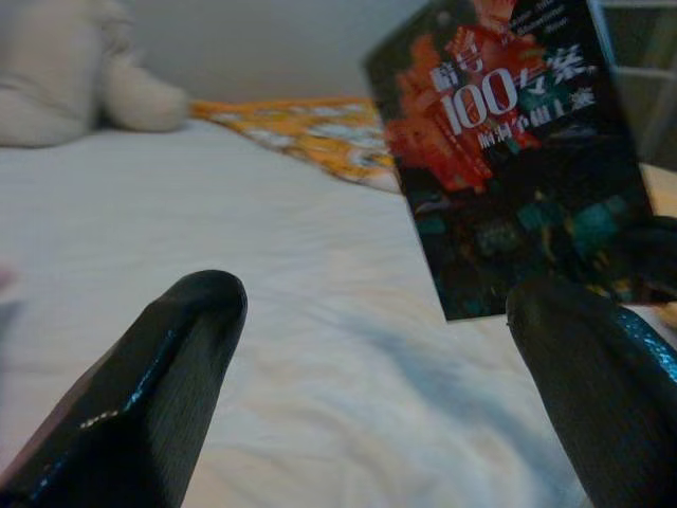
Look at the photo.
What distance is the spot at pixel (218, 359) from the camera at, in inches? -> 3.5 inches
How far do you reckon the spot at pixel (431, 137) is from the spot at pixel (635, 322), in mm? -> 228 millimeters
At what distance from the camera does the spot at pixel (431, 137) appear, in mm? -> 282 millimeters
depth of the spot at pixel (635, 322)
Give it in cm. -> 7.2 centimeters
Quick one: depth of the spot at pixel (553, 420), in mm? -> 85 millimeters
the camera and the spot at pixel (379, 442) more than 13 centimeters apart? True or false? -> true
